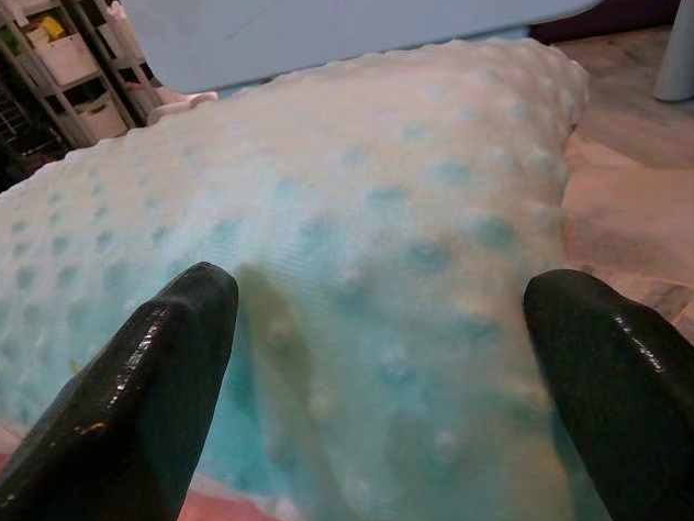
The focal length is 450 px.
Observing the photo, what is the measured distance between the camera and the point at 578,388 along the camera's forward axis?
8.2 cm

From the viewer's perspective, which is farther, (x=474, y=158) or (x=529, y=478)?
(x=474, y=158)

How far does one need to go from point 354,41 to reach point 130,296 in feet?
0.79

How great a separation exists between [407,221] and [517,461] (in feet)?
0.18

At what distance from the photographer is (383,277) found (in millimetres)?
103

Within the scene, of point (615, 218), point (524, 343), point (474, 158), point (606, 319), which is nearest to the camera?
point (606, 319)

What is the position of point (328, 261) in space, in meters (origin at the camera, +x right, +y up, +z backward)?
(-0.004, 0.000, -0.106)

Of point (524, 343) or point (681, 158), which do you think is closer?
point (524, 343)

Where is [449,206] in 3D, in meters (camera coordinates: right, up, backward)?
(0.025, 0.013, -0.111)

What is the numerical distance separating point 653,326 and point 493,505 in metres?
0.04

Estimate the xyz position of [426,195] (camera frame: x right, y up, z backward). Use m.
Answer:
(0.020, 0.016, -0.114)

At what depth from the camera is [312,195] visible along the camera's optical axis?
4.69 inches

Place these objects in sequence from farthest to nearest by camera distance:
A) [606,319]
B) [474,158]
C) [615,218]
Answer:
[615,218] → [474,158] → [606,319]

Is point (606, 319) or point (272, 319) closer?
point (606, 319)

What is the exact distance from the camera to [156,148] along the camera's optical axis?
7.69 inches

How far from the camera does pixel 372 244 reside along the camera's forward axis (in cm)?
10.6

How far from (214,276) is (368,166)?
0.05 m

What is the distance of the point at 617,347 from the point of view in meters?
0.07

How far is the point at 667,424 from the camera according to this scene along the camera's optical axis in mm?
62

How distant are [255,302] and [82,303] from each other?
6.4cm

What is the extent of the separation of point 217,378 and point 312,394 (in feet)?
0.08

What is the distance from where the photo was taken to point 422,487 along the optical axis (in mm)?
90

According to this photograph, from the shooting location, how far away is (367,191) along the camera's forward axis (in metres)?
0.12
